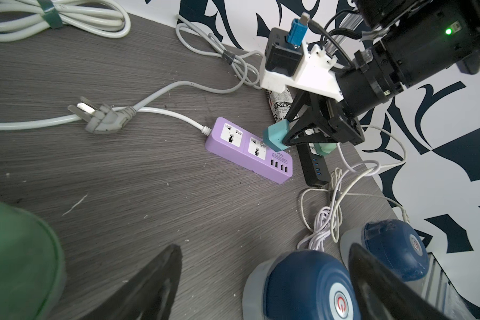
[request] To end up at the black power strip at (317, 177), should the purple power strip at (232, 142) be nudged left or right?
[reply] Right
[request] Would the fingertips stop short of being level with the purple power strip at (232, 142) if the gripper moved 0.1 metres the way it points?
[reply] Yes
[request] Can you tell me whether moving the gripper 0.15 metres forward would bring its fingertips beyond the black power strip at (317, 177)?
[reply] No
